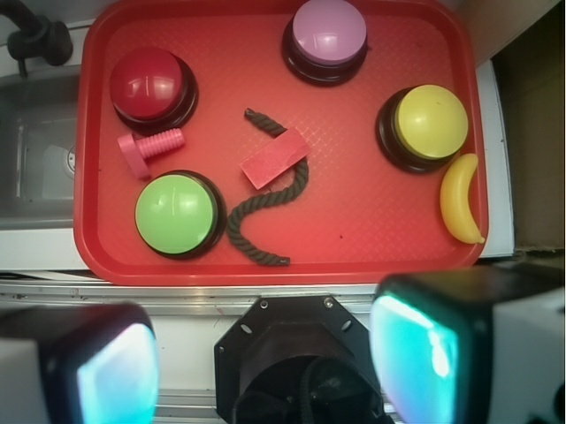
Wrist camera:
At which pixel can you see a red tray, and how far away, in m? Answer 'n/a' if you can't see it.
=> (355, 238), 0.290 meters
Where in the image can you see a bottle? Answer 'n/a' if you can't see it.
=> n/a
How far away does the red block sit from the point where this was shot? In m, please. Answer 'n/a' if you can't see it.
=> 0.270 meters
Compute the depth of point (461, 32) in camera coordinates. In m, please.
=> 0.292 meters
